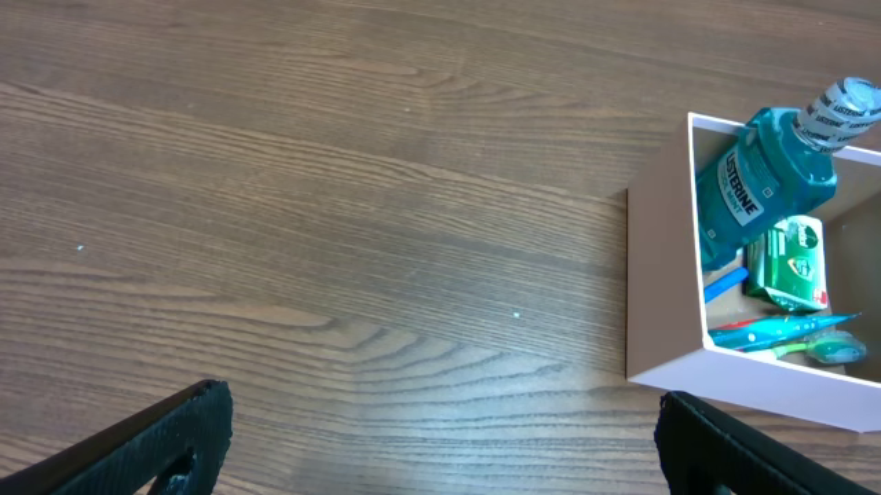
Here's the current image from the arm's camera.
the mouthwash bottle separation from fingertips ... 0.294 meters.
